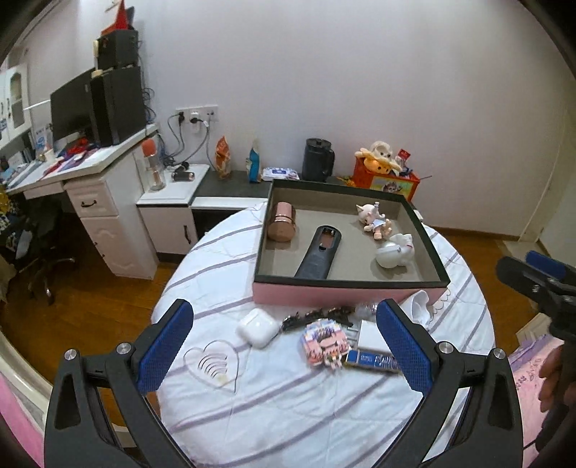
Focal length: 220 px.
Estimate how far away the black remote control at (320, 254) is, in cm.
35.5
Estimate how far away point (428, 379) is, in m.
0.053
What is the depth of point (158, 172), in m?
0.940
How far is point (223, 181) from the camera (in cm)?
112.2
